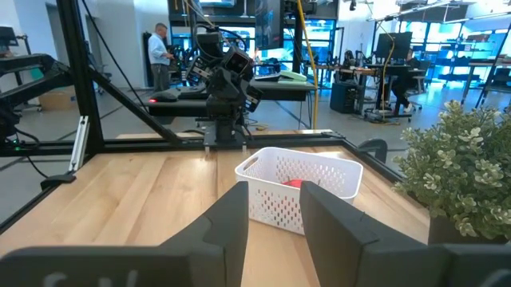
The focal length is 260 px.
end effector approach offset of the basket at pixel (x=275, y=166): 39 cm
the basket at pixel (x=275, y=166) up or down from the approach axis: down
